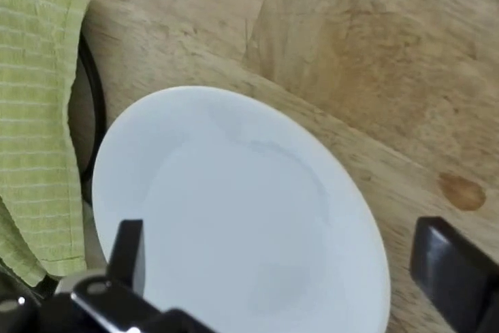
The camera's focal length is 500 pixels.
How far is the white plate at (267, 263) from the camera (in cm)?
25.3
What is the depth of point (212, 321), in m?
0.289
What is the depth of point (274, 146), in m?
0.221
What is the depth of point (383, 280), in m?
0.205
